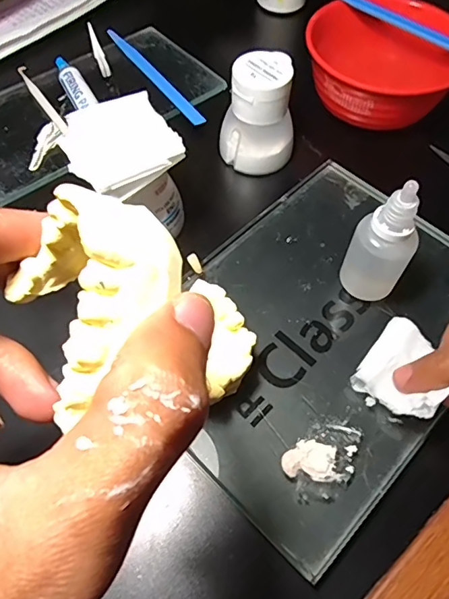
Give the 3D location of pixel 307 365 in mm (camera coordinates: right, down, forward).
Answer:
(44, 35, 251)

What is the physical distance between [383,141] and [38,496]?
0.349 metres

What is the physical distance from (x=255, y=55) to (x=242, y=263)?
0.128 metres

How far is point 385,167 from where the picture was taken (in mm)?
363

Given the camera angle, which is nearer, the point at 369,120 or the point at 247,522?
the point at 247,522

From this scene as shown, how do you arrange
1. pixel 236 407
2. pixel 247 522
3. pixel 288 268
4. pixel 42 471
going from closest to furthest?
pixel 42 471 → pixel 247 522 → pixel 236 407 → pixel 288 268

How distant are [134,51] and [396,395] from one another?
12.94 inches

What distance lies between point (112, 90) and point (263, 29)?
0.177m

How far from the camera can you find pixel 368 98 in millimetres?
308

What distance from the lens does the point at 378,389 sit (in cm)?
22.9

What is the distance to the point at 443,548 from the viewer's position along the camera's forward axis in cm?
20.9

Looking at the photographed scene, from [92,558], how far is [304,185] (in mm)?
273

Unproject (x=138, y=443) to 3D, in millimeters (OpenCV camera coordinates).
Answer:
(-15, 26, 85)

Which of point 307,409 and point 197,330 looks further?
point 307,409

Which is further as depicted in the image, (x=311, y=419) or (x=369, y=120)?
(x=369, y=120)

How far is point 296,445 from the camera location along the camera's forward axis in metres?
0.224

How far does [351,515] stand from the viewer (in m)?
0.215

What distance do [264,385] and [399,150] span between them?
0.218 meters

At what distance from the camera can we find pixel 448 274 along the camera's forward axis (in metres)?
0.283

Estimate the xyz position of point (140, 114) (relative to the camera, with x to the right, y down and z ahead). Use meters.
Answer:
(-0.045, -0.100, 0.257)

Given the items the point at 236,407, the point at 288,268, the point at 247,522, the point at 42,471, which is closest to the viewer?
the point at 42,471

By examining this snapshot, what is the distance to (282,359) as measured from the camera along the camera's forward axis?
0.831 ft

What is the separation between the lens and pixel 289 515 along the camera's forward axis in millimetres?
214
